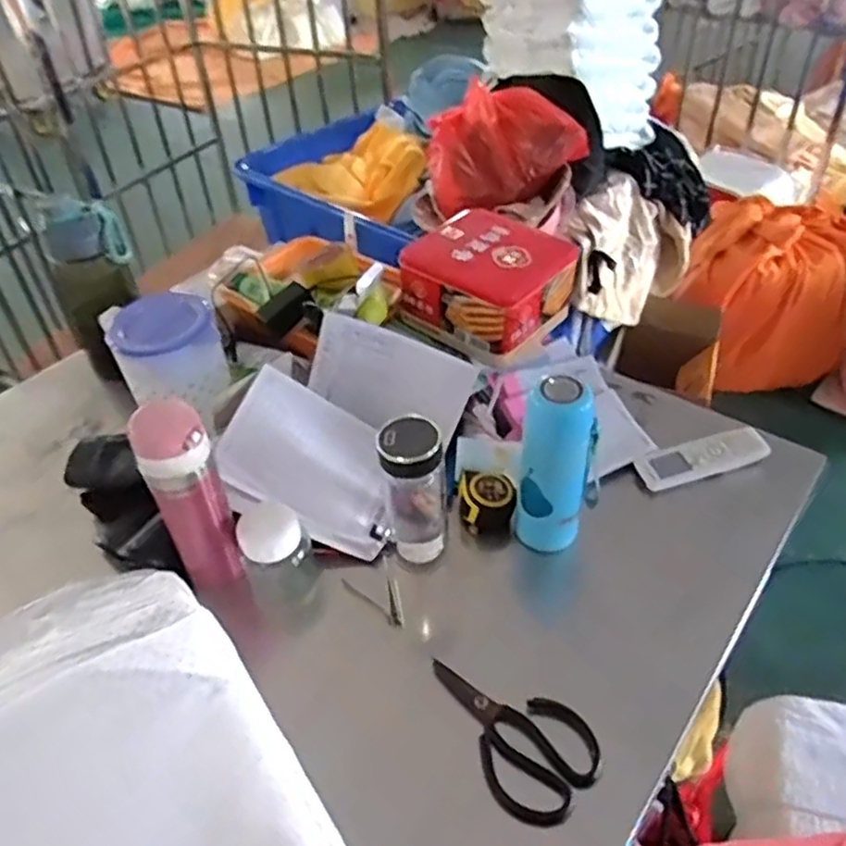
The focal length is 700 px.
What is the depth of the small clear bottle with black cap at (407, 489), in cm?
74.3
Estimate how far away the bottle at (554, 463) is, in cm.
74.6
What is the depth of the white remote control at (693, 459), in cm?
87.0
